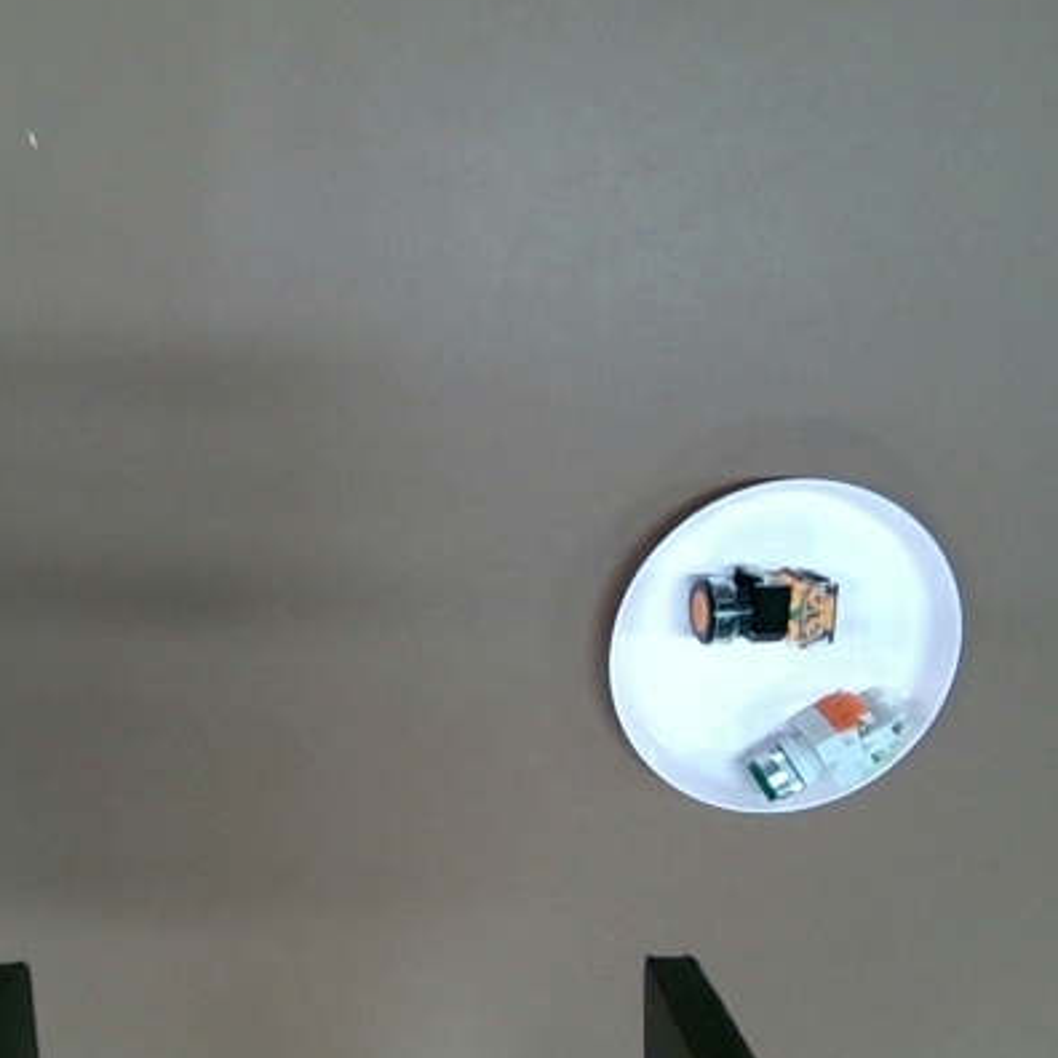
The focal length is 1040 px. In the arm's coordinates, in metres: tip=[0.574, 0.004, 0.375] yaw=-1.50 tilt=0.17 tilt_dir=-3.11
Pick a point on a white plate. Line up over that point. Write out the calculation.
White plate: at (709, 701)
Spot straight below the gripper: (382, 509)
Error right in the picture ≈ 0.174 m
Error up in the picture ≈ -0.108 m
Picture right, in the arm's axes = (cos(yaw), sin(yaw)) = (cos(-1.50), sin(-1.50)) = (0.071, -0.997)
Picture up, in the arm's axes = (-sin(yaw), cos(yaw)) = (0.997, 0.071)
Move = error right × picture right + error up × picture up = 0.174 × (0.071, -0.997) + (-0.108) × (0.997, 0.071) = (-0.095, -0.181) m
Goal = tip + move = (0.574, 0.004) + (-0.095, -0.181) = (0.479, -0.177) m
Length of the move = √((-0.095)² + (-0.181)²) = 0.204 m
Already lined up (within 0.02 m)? 0.204 ≥ 0.02, so no
